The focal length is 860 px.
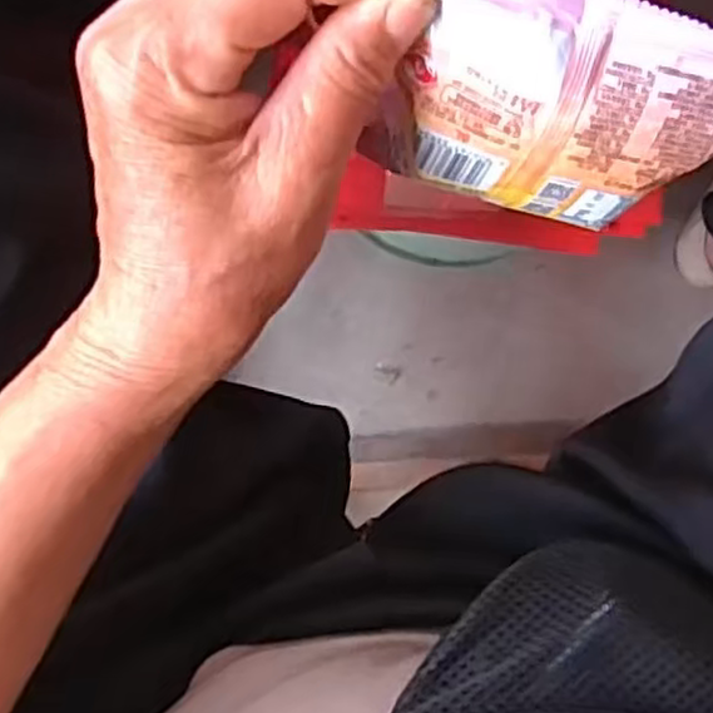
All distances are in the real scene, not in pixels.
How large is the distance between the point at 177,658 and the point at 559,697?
0.144m

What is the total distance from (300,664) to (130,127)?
221 mm

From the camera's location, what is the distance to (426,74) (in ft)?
0.759

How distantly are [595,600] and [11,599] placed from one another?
0.186m

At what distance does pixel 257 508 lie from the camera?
1.369 feet

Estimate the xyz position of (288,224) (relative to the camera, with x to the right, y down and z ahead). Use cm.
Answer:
(-1.5, -3.4, 22.4)

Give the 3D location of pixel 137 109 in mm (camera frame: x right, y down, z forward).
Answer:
(-49, -58, 208)

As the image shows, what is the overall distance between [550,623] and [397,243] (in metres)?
0.485

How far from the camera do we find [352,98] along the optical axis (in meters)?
0.217

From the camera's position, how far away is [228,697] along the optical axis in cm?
34.9

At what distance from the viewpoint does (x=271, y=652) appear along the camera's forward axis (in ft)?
1.186

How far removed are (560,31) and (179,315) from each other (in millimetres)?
122

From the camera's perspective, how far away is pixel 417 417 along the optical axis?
2.625 ft

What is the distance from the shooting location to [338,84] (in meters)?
0.215

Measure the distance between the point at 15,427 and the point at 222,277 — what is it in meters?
0.069

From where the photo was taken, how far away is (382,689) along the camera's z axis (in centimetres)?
33.8

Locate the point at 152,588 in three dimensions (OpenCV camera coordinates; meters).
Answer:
(-0.070, 0.082, 0.364)

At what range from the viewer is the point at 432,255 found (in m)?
0.771
